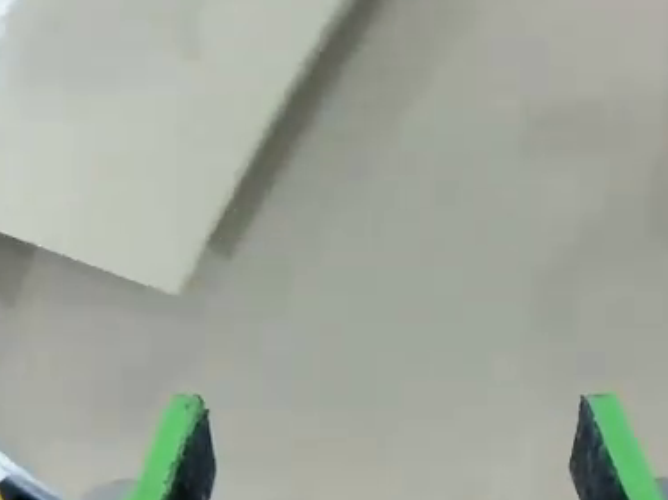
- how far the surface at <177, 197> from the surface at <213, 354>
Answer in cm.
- 11.0 cm
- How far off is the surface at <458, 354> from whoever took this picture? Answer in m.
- 0.336 m
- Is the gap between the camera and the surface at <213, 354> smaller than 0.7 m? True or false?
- true
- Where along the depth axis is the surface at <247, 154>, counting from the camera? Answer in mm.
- 290 mm
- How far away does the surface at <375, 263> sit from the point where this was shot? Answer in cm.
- 33.2 cm
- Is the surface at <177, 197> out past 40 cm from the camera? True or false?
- false
